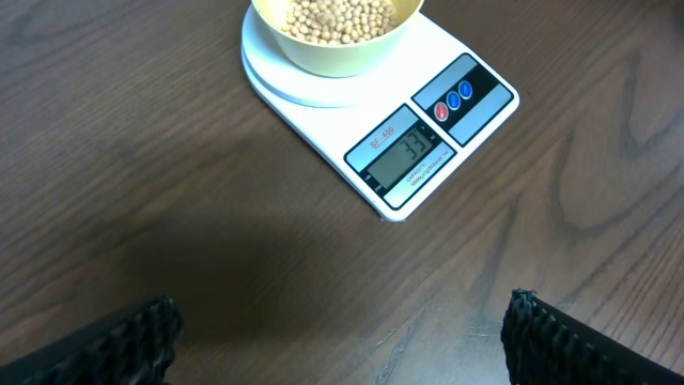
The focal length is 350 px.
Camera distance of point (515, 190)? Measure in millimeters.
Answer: 260 mm
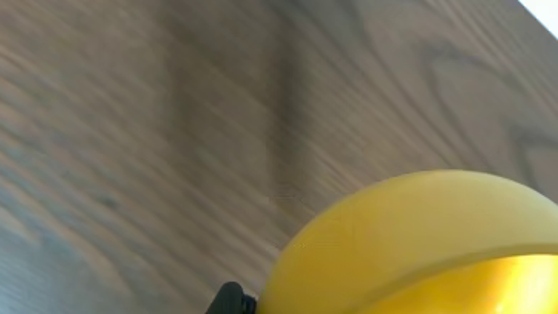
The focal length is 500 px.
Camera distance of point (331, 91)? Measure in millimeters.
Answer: 339 mm
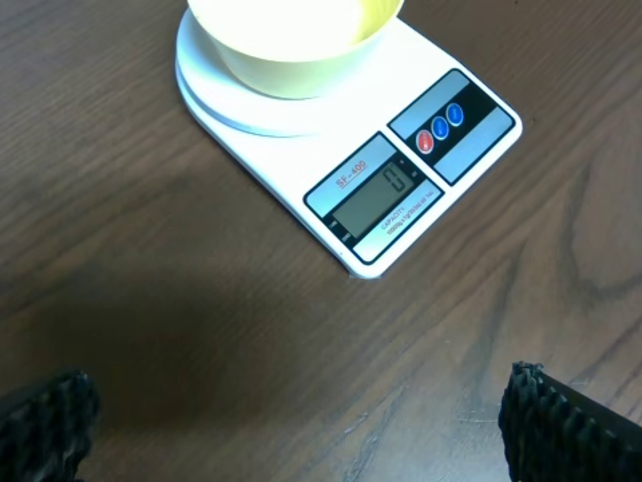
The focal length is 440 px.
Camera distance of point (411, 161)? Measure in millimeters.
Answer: 266 mm
